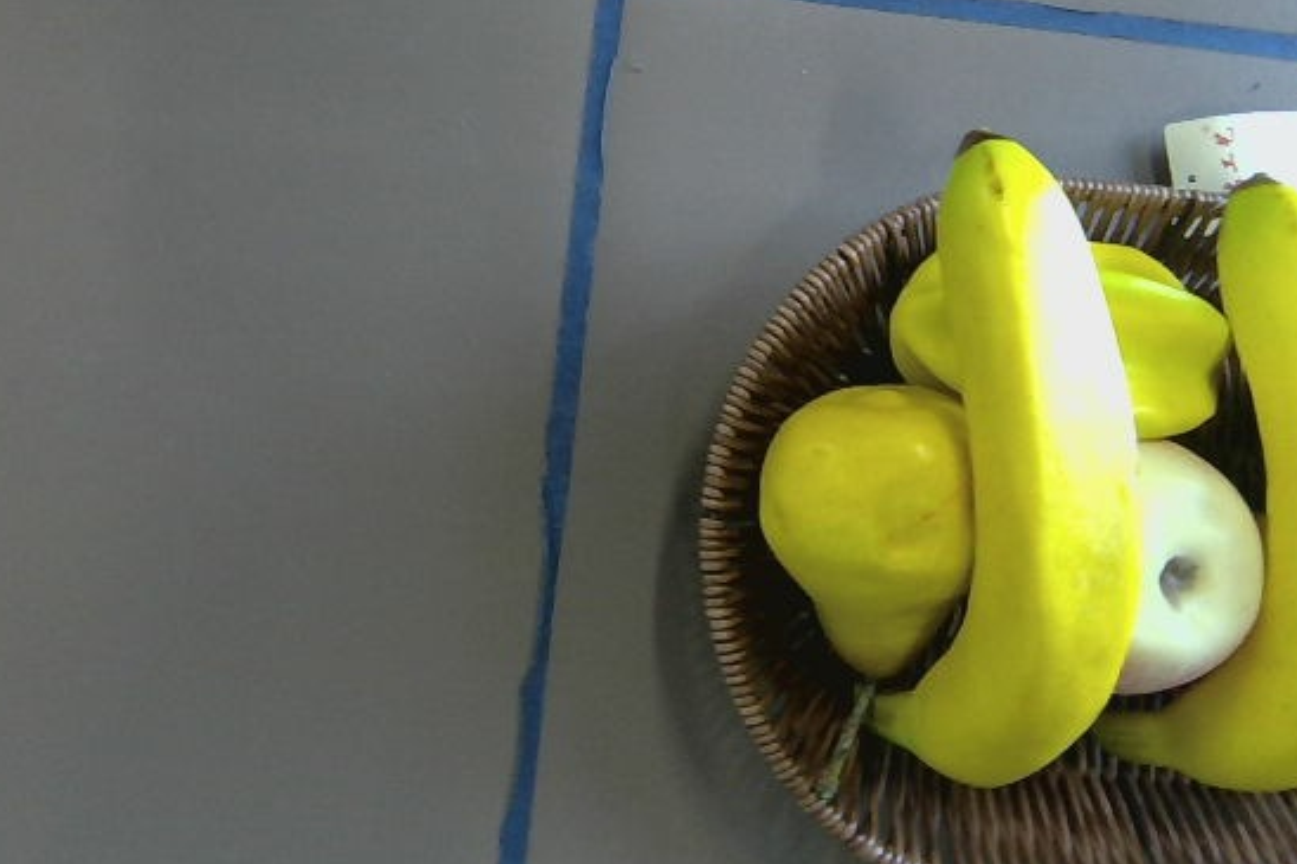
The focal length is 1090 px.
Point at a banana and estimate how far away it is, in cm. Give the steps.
Pixel: (1026, 675)
Edge pixels: (988, 784), (1067, 202)
Apparent size = √((1067 − 988)² + (784 − 202)²) = 587 px
Physical size ≈ 16.4 cm
Distance = focal length × physical size ÷ apparent size = 1090 × 16.4 ÷ 587 = 30.5 cm
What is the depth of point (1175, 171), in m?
0.396
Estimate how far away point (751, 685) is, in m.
0.336
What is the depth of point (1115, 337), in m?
0.293
